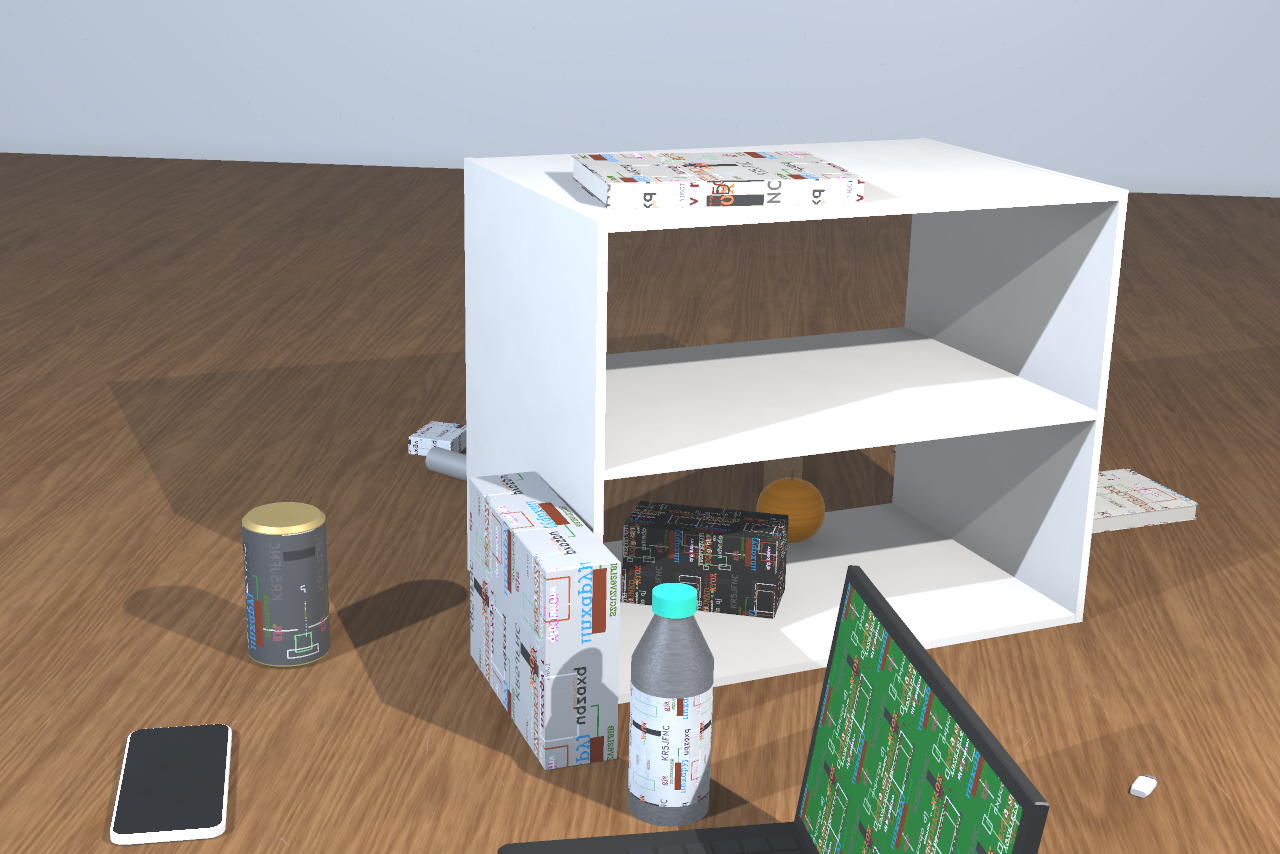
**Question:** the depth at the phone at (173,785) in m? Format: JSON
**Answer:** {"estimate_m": 1.20}

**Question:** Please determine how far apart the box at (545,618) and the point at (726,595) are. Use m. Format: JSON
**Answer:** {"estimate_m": 0.32}

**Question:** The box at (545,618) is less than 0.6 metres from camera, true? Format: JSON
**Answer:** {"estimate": false}

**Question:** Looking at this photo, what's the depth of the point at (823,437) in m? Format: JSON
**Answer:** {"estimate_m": 1.37}

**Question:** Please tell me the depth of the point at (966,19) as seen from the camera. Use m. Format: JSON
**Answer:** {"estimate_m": 3.62}

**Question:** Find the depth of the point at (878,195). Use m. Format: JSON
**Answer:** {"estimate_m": 1.36}

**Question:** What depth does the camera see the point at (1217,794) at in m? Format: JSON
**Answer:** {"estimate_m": 1.23}

